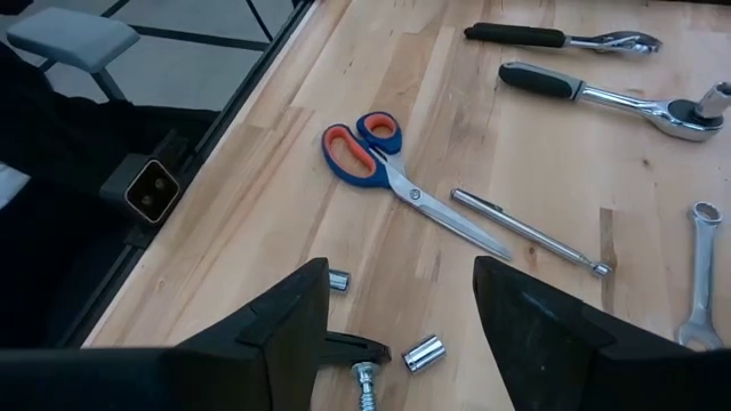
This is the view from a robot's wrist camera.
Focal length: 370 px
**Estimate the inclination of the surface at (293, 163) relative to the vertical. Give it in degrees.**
90

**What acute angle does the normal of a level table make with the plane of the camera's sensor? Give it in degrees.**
57

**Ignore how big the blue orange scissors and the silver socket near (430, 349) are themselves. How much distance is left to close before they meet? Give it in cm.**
8.2

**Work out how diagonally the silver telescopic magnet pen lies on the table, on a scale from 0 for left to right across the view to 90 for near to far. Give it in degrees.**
40

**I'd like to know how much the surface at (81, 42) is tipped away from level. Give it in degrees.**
5

